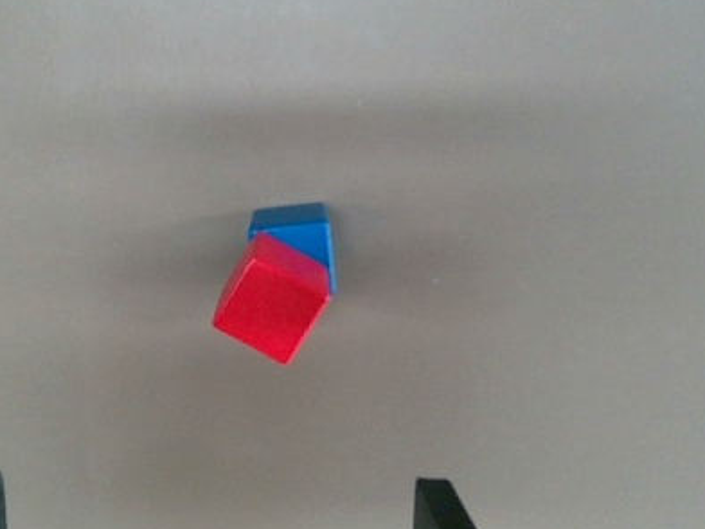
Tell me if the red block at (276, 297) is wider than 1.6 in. yes
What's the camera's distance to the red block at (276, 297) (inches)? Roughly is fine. 15 in
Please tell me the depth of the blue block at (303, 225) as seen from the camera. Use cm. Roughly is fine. 42 cm
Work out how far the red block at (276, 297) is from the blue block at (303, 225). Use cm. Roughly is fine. 6 cm
